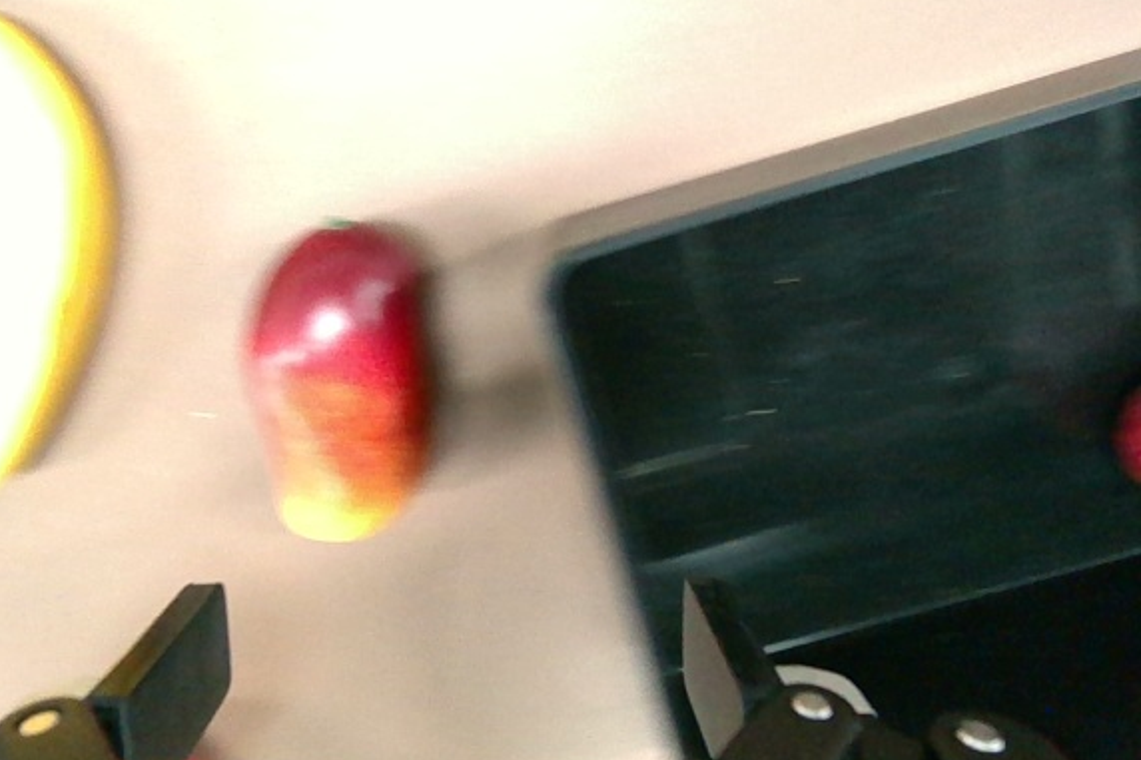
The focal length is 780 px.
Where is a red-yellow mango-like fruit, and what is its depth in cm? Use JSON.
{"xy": [340, 380], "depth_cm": 25.9}
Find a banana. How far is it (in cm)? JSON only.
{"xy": [14, 218], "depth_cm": 27.3}
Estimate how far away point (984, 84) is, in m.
0.294
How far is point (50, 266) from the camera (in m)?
0.276
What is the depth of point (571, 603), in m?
0.349
